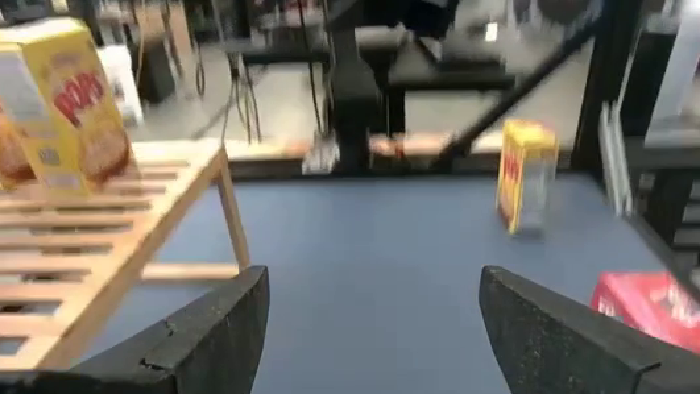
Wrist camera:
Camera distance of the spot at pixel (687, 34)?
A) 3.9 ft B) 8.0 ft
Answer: A
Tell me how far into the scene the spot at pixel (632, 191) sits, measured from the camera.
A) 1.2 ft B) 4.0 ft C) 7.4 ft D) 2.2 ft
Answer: D
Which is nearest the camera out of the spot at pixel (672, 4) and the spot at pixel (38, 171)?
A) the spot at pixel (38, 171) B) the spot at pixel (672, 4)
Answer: A
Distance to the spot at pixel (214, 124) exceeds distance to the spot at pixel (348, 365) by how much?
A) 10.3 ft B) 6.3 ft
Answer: A
